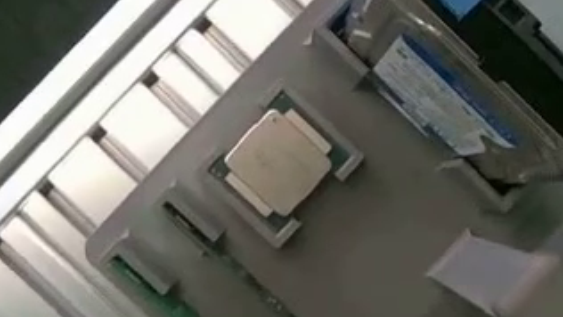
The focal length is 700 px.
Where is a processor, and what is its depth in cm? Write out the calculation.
Location: (275, 159)
Edge pixels: (247, 132), (308, 193)
Size in pixels = √((308 − 247)² + (193 − 132)²) = 86 px
Actual size ≈ 4.4 cm
Depth = focal length × actual size / size in pixels = 700 × 4.4 / 86 = 35.8 cm
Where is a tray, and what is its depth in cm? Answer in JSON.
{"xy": [369, 289], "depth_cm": 37.0}
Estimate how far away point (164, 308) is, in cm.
34.6
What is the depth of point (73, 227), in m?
0.372
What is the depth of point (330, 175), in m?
0.366
